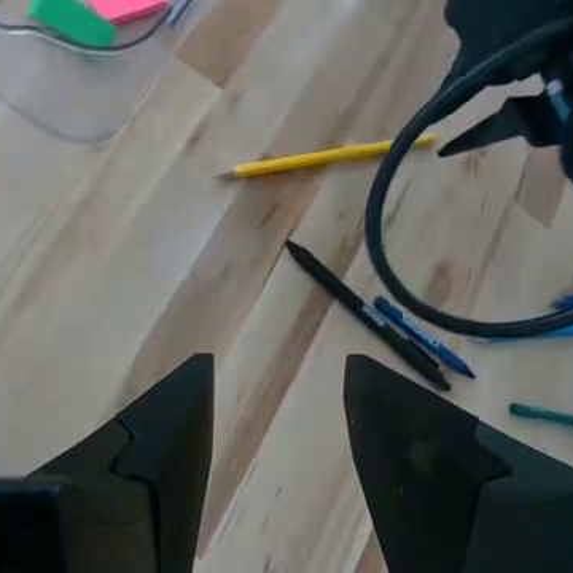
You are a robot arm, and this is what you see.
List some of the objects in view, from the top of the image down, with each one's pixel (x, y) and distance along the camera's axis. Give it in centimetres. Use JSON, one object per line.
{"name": "yellow pencil", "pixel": [376, 148], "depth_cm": 35.4}
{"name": "blue pen", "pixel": [384, 306], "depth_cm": 33.4}
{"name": "black pen", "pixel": [362, 311], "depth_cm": 32.7}

